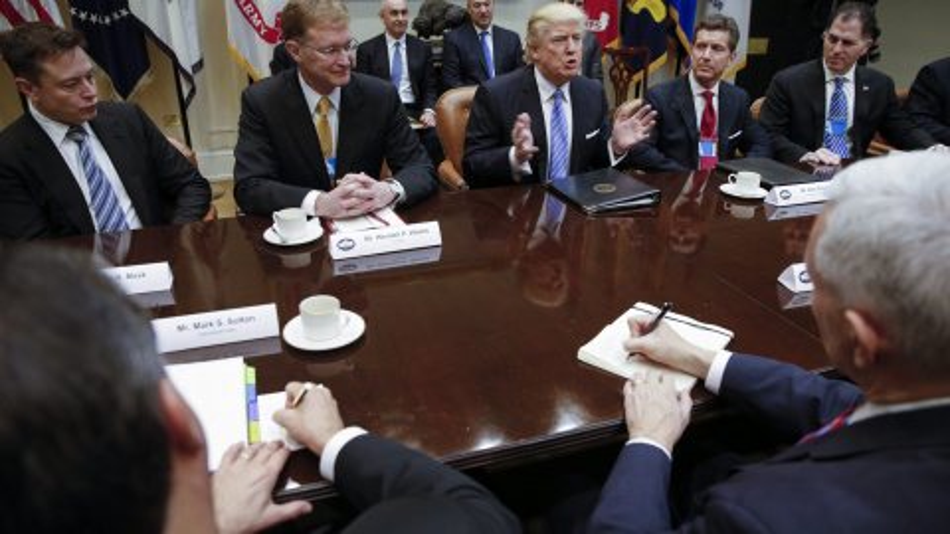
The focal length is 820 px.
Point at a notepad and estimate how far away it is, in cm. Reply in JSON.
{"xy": [620, 333], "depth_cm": 152.4}
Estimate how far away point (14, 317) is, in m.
0.748
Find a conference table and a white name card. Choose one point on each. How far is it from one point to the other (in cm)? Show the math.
Conference table: at (491, 309), depth ≈ 161.4 cm
White name card: at (216, 327), depth ≈ 150.4 cm
Difference in the image plane ≈ 50.5 cm
Depth difference = 161.4 - 150.4 = 11.0 cm
Distance = √(difference in the image plane² + depth difference²) = √(50.5² + 11.0²) = 51.7 cm
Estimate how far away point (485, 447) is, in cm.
125.1
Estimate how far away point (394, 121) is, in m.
2.622
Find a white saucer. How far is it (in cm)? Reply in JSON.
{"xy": [325, 345], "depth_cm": 147.8}
